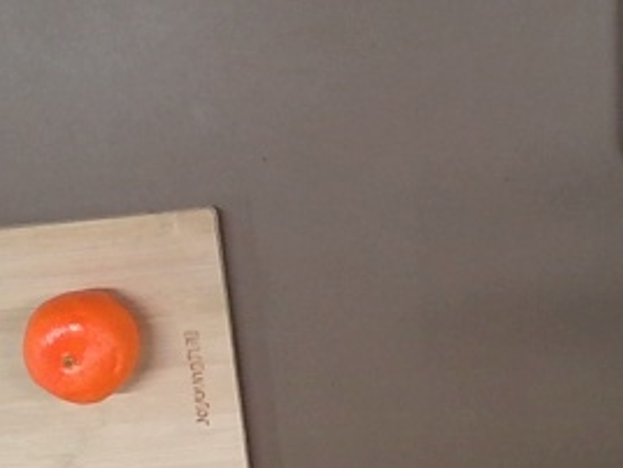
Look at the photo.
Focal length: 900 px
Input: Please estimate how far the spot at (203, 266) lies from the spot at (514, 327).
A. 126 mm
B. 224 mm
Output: B.
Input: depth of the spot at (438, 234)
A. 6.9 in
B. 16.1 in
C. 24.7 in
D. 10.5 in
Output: C.
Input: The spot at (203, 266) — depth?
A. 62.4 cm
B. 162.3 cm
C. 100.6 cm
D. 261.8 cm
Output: A.
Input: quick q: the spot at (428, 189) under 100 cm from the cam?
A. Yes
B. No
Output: A.
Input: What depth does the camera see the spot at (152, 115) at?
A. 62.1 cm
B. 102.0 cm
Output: A.
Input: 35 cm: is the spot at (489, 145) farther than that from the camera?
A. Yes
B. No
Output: A.
